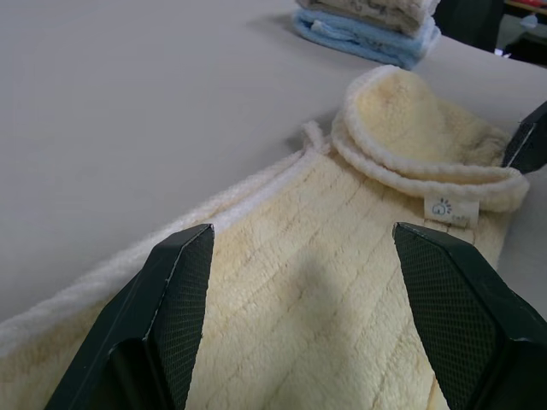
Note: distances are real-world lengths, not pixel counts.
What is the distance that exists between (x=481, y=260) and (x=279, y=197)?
10.1 centimetres

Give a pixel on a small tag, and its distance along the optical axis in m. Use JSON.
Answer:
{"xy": [451, 210], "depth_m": 0.166}

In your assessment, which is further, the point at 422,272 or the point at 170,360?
the point at 422,272

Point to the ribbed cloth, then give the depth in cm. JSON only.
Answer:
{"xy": [291, 299], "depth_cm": 12.3}

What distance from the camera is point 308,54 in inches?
14.62

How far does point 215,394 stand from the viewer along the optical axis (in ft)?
0.322

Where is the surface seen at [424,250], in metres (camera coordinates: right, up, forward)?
(0.039, -0.011, 0.087)

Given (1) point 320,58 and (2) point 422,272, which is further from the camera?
(1) point 320,58

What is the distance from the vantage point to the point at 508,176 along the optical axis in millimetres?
160

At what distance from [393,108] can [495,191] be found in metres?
0.081

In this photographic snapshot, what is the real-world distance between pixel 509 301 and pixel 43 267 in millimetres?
144

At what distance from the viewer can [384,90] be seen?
0.210 m

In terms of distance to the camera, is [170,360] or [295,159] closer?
[170,360]

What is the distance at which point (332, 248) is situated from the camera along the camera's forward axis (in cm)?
14.5

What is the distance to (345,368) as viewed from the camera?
10.8 cm

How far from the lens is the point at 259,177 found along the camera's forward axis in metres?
0.176

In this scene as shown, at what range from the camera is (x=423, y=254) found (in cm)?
8.7

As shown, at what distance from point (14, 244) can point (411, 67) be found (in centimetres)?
40.8

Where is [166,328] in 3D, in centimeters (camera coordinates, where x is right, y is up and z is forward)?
(-2.1, -2.3, 6.4)
